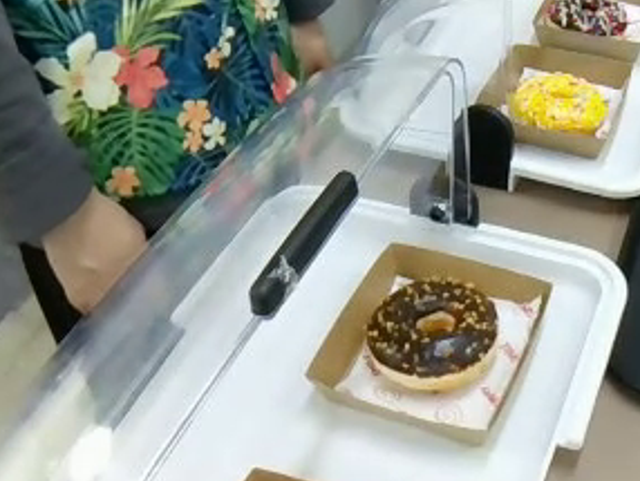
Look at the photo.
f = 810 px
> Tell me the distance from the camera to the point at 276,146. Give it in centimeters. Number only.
48.1
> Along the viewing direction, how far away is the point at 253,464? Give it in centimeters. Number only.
51.5
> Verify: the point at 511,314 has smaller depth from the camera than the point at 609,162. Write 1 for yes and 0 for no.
1
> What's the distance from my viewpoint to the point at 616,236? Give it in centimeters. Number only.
64.2
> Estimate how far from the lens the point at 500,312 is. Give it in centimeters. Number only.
58.0
